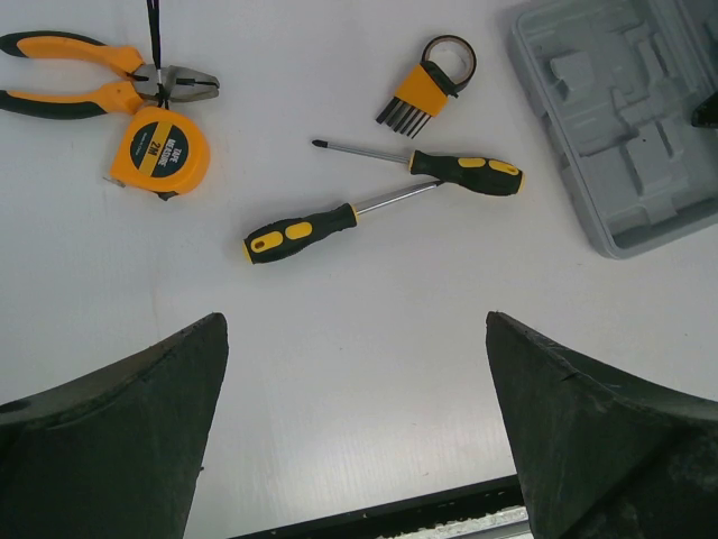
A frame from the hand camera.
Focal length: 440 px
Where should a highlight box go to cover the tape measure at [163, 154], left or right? left
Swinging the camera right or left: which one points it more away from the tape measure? right
